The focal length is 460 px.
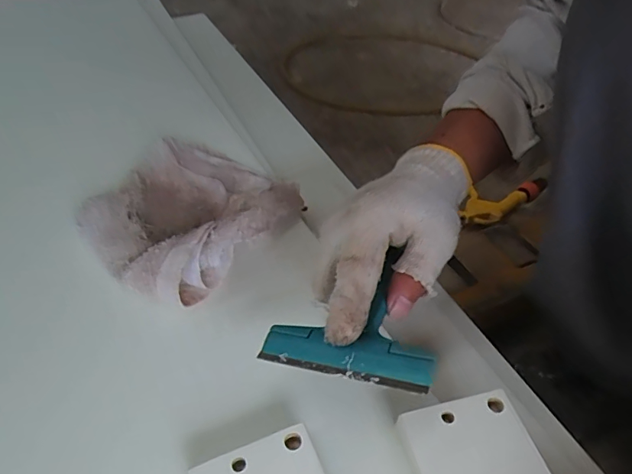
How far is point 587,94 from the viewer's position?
10.14 inches

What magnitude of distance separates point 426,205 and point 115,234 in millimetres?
243

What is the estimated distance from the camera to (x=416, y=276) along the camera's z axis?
292mm

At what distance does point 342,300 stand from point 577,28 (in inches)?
8.00

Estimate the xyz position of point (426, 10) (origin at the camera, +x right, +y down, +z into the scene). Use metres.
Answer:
(0.315, -0.649, 1.317)

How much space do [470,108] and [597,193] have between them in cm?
11.9

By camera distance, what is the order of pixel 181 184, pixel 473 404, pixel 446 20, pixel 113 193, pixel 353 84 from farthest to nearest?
pixel 446 20 > pixel 353 84 > pixel 181 184 > pixel 113 193 > pixel 473 404

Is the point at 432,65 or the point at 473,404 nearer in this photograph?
the point at 473,404

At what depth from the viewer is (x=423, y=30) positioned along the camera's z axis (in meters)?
1.257

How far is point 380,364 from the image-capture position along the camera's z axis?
0.843ft

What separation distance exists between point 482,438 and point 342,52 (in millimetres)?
937

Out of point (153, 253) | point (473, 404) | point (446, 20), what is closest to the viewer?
point (473, 404)

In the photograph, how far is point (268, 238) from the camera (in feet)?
1.271

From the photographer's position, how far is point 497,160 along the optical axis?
0.379 m

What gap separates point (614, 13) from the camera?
237 millimetres

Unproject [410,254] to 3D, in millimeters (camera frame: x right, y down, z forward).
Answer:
(62, 11, 301)

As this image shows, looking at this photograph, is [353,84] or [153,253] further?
[353,84]

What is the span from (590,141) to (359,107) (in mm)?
715

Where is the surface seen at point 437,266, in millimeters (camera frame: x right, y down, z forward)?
(80, 19, 301)

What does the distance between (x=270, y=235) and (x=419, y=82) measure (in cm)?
82.7

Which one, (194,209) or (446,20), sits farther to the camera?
(446,20)

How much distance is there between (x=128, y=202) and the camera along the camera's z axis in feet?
1.283

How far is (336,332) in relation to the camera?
0.864ft
